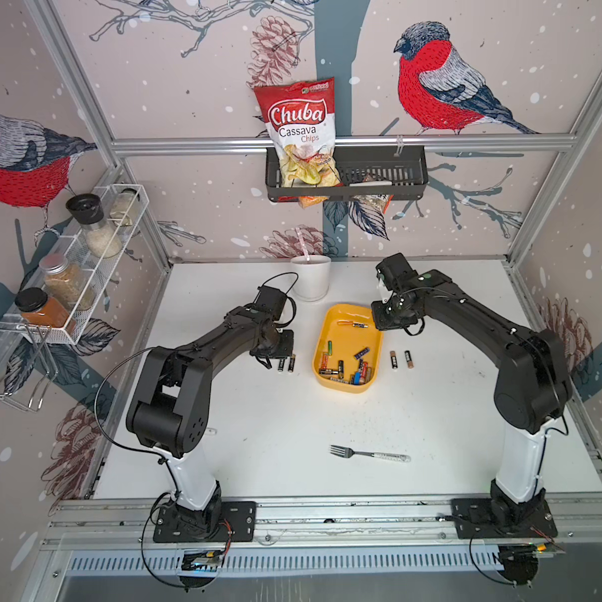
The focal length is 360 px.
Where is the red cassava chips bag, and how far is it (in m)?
(305, 142), 0.860 m
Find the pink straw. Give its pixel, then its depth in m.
(304, 248), 1.100 m
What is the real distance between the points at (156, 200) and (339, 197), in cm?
57.3
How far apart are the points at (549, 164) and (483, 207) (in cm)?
20.5
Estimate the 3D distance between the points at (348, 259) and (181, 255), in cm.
58.0
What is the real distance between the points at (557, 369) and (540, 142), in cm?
71.3
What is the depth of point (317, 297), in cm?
111.3
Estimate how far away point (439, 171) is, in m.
1.057
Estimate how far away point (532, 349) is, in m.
0.546
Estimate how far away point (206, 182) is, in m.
1.073
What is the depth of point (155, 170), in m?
1.028
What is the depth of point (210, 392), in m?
0.516
